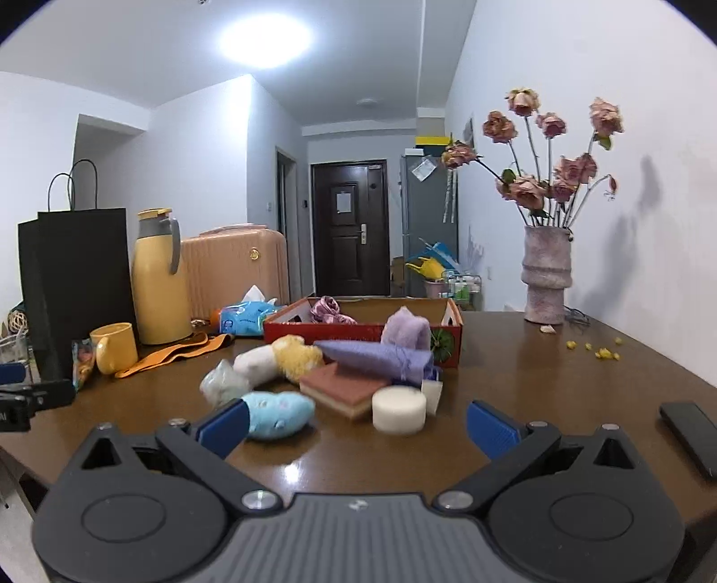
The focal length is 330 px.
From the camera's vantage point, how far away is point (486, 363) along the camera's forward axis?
0.527 meters

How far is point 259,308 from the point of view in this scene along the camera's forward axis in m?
0.710

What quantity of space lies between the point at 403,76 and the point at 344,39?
0.977 metres

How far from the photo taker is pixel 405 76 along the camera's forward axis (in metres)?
2.834

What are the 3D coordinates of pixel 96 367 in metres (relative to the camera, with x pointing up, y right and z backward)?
(-0.087, -0.534, -0.517)

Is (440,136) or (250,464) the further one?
(440,136)

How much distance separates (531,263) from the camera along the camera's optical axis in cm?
73.1

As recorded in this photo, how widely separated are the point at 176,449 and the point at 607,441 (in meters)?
0.115

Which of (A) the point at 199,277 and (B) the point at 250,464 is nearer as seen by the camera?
(B) the point at 250,464

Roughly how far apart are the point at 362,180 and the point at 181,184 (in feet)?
9.216

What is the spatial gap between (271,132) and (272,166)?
1.352 feet

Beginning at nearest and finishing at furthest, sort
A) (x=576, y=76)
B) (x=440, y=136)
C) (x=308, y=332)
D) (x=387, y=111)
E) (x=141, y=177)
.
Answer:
(x=308, y=332) < (x=576, y=76) < (x=141, y=177) < (x=440, y=136) < (x=387, y=111)

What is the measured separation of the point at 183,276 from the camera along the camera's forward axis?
2.305ft

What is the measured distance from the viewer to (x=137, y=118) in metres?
2.576

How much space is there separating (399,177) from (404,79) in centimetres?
188.0

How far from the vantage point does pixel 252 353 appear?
0.473 metres

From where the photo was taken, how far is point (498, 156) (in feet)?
5.311

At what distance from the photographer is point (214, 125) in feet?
8.806

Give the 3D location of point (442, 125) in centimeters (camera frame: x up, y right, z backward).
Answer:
(236.2, 98.5, -339.3)

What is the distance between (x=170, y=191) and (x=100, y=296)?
3036mm

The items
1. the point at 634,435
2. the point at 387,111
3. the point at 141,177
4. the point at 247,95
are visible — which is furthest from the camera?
the point at 387,111

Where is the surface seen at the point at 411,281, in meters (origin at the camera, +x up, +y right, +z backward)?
(0.435, 0.525, -3.386)

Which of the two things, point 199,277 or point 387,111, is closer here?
point 199,277
